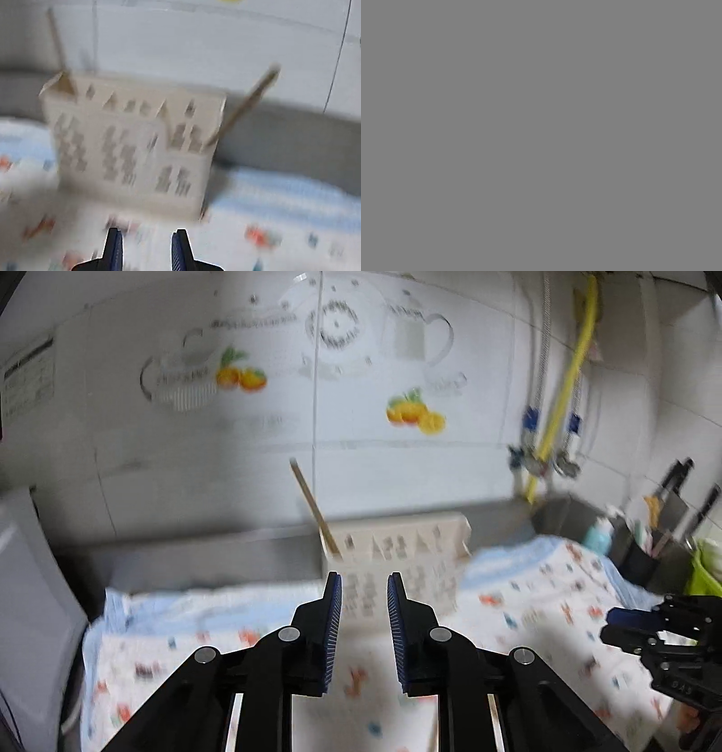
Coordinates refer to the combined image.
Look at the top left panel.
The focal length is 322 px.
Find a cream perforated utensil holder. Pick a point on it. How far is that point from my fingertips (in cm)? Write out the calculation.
Where the fingertips would meet: pixel (145, 247), depth ≈ 12.9 cm
Cream perforated utensil holder: pixel (134, 143), depth ≈ 32.8 cm
Forward = object depth − fingertip depth = 32.8 − 12.9 = 19.9 cm
Right of the fingertips ≈ -1.0 cm
Down from the fingertips ≈ -5.2 cm
Distance = √(forward² + right² + down²) = √(19.9² + (-1.0)² + (-5.2)²) = 20.6 cm
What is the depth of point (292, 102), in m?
0.401
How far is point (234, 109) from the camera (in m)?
0.407
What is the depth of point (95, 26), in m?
0.420
